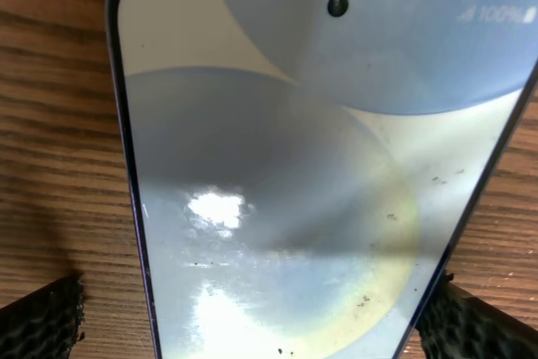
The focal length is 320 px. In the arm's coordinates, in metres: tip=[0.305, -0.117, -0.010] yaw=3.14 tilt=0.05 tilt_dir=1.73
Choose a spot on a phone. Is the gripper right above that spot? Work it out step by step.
Phone: pixel (320, 113)
Where the gripper would land: (234, 294)
Gap right in the image: about 0.017 m
Gap up in the image: about 0.056 m
Image right, in the arm's axes = (cos(yaw), sin(yaw)) = (cos(3.14), sin(3.14)) = (-1.000, 0.002)
Image up, in the arm's axes = (-sin(yaw), cos(yaw)) = (-0.002, -1.000)
Move = gap right * image right + gap up * image up = 0.017 * (-1.000, 0.002) + 0.056 * (-0.002, -1.000) = (-0.017, -0.056) m
Goal = tip + move = (0.305, -0.117) + (-0.017, -0.056) = (0.288, -0.173) m
Distance to move = sqrt((-0.017)^2 + (-0.056)^2) = 0.059 m
Lined up (within 0.02 m)? 0.059 >= 0.02, so no
